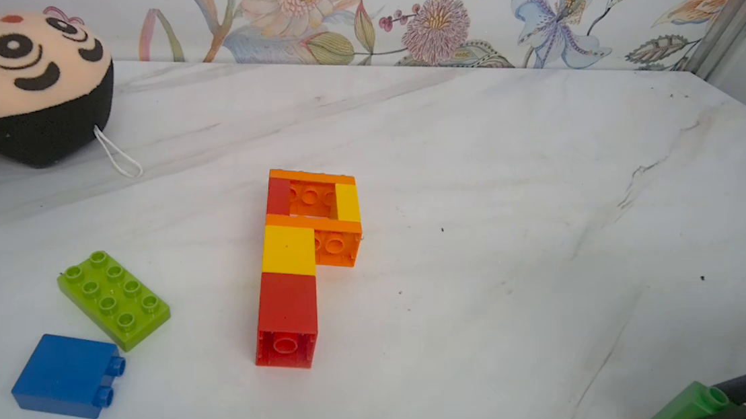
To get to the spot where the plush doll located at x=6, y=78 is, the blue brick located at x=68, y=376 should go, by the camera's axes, 76 mm to the left, 158 mm up and 68 mm forward.
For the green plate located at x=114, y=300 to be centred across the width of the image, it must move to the right.
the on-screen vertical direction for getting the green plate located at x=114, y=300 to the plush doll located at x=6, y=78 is up
